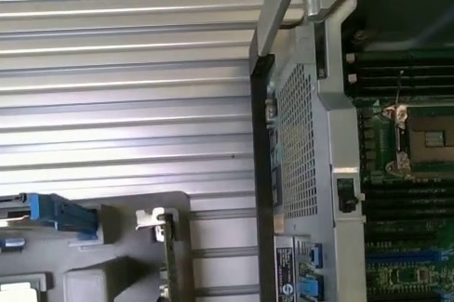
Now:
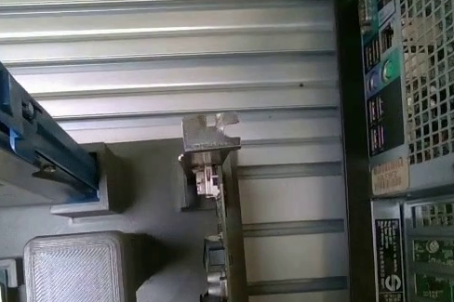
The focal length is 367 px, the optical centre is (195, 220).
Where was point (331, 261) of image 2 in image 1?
[253, 274]
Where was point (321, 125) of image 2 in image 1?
[246, 183]
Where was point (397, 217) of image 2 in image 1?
[291, 246]
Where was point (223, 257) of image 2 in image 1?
[167, 275]
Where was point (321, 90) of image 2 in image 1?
[246, 159]
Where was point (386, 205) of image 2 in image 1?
[284, 238]
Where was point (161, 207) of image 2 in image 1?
[138, 239]
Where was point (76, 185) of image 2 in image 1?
[83, 231]
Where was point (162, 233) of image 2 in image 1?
[139, 256]
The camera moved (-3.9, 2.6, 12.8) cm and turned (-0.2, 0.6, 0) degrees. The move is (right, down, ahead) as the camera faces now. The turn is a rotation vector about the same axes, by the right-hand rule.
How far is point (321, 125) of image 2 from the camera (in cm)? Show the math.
Match in image 1: (246, 183)
Lens distortion: small
Corrected for the turn = (246, 183) rotated by (0.2, -0.6, 0) degrees = (242, 182)
Disparity in x = 242 - 321 = -79 px
Pixels from centre = 242 - 195 = 47 px
Depth = (focal length * move right - pixels from centre * move ahead) / disparity = (367 * (-3.9) - 47 * 12.8) / (-79) = (-1431.3 - 601.6) / (-79) = -2032.9 / (-79) = 25.7 cm
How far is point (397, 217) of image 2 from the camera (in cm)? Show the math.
Match in image 1: (291, 246)
Lens distortion: small
Corrected for the turn = (291, 246) rotated by (0.2, -0.6, 0) degrees = (287, 245)
Disparity in x = 287 - 397 = -110 px
Pixels from centre = 287 - 195 = 92 px
Depth = (focal length * move right - pixels from centre * move ahead) / disparity = (367 * (-3.9) - 92 * 12.8) / (-110) = (-1431.3 - 1177.6) / (-110) = -2608.9 / (-110) = 23.7 cm
